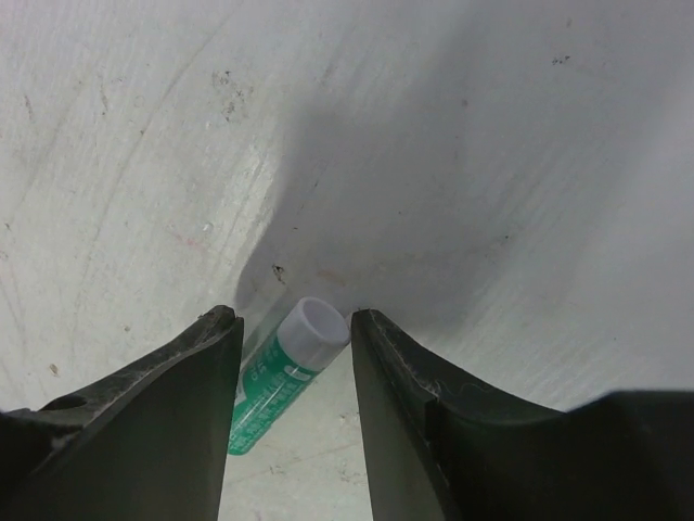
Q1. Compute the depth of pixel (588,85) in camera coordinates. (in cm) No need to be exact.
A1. 12 centimeters.

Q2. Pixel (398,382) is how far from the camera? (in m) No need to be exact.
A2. 0.09 meters.

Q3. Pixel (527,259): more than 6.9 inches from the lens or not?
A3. Nope.

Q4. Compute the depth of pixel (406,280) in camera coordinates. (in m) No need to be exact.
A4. 0.15 meters.

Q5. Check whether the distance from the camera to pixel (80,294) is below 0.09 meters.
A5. Nope.

